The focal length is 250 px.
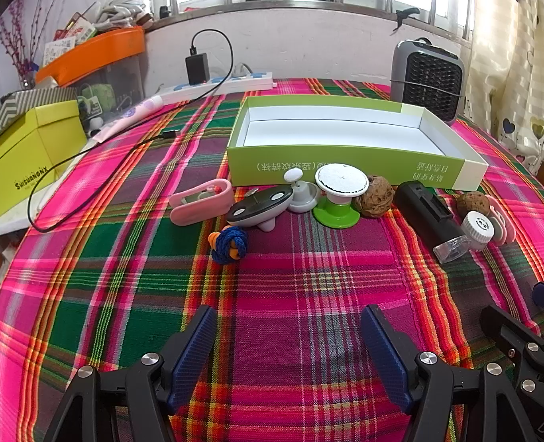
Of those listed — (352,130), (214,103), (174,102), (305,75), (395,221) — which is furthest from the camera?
(305,75)

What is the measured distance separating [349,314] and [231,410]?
0.076 metres

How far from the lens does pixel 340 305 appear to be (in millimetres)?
120

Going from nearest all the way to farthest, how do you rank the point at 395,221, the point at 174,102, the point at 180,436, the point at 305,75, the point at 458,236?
the point at 180,436 < the point at 458,236 < the point at 395,221 < the point at 174,102 < the point at 305,75

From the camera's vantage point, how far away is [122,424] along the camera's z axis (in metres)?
0.074

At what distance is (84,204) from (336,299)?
257mm

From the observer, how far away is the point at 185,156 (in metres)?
0.249

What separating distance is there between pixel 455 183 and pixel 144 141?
372 millimetres

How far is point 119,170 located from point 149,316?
20.6 cm

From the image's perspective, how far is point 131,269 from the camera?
5.74 inches

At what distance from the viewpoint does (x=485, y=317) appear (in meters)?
0.095

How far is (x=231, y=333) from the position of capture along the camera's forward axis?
0.113 meters

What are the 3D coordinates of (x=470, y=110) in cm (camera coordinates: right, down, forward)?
(61.4, -37.4, 53.1)

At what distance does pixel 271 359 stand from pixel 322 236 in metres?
0.084

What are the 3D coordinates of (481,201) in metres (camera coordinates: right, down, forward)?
(0.170, -0.021, 0.147)

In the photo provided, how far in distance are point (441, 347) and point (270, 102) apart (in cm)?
29.7

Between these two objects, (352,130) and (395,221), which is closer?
(395,221)

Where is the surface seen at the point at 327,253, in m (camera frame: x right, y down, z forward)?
(0.034, 0.020, 0.145)

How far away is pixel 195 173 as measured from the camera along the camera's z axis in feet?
0.720

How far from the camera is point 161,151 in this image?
267 millimetres

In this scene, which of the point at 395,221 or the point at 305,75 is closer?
the point at 395,221

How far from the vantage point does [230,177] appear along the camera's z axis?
208 mm

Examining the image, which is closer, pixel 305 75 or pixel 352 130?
pixel 352 130
